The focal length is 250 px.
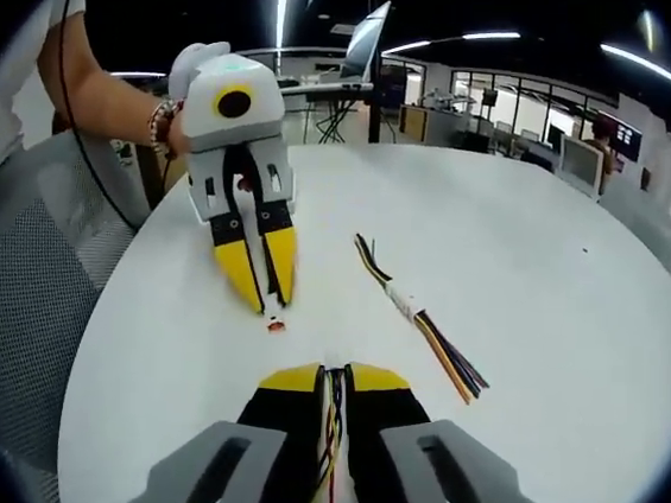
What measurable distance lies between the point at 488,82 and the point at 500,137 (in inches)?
59.71

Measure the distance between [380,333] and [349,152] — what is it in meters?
0.45

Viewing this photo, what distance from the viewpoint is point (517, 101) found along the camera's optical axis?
3.45 metres

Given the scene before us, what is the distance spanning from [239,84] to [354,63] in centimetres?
62.4

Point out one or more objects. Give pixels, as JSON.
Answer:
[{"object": "spare cable", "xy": [421, 320]}]

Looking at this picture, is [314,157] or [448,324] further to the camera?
[314,157]

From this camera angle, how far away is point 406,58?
4.52 meters

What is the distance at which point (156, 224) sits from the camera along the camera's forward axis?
9.93 inches

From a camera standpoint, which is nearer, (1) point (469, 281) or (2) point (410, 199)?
(1) point (469, 281)

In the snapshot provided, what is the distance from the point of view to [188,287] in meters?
0.17

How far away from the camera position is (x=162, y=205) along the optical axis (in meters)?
0.30

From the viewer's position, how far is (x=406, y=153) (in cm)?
54.0

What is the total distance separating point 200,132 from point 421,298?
7.68 inches

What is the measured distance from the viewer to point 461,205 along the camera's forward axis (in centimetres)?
31.4

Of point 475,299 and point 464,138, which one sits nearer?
point 475,299

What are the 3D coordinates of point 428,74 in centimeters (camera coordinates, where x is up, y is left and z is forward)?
(432.5, -227.3, 470.6)

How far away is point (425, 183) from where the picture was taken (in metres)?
0.38

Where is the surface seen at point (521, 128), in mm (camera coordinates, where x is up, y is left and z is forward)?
(2494, -3763, 3583)
